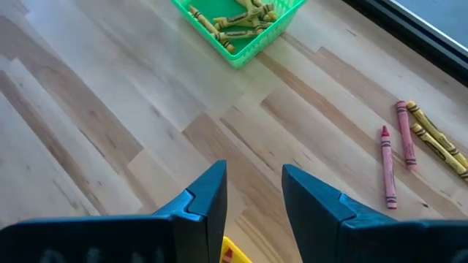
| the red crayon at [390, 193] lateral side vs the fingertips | right |
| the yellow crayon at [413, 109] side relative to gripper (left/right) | right |
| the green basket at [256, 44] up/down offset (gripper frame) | up by 54 mm |
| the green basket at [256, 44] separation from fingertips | 197 mm |
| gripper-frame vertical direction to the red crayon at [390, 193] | down |
